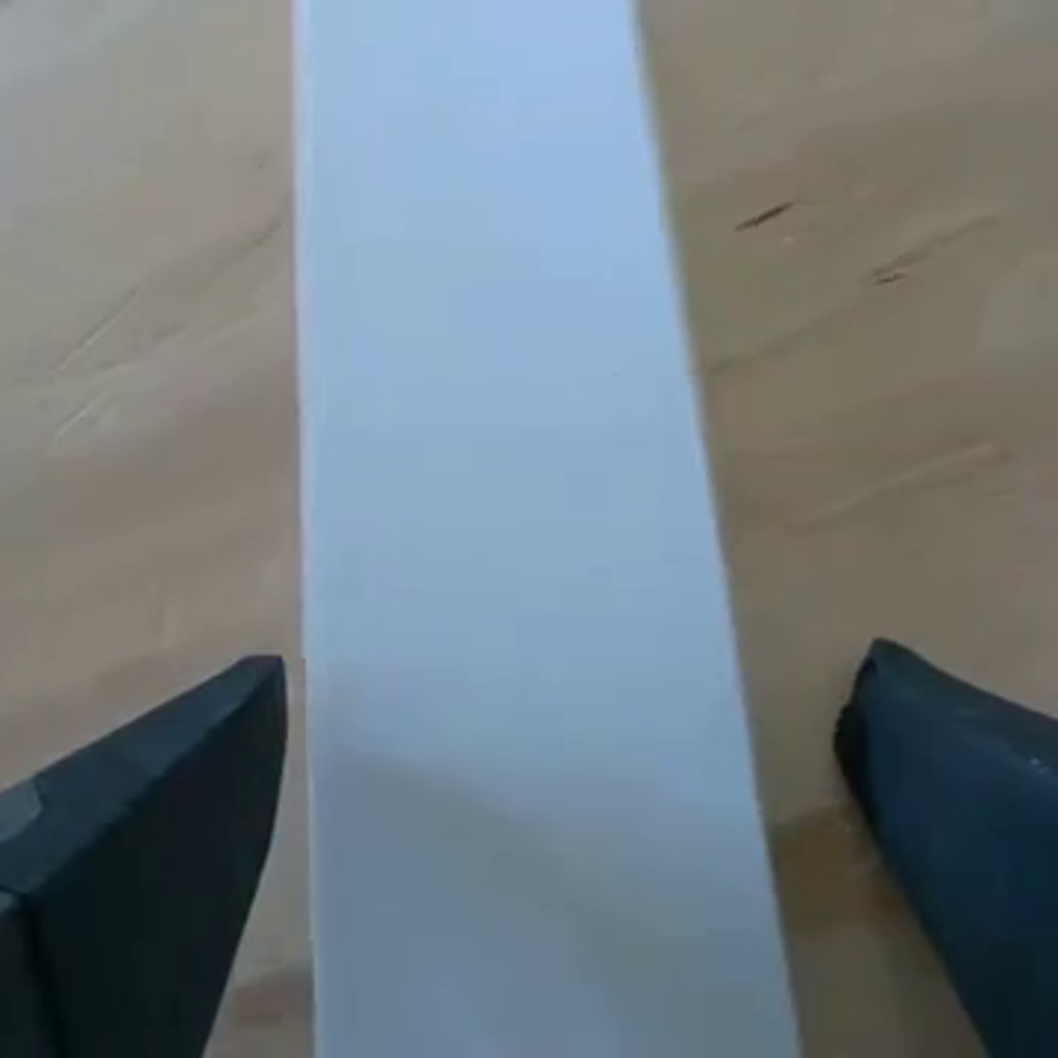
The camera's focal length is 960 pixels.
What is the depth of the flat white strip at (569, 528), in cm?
10.7
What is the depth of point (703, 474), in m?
0.103
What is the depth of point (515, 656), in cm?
10.2
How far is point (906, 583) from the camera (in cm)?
10.3
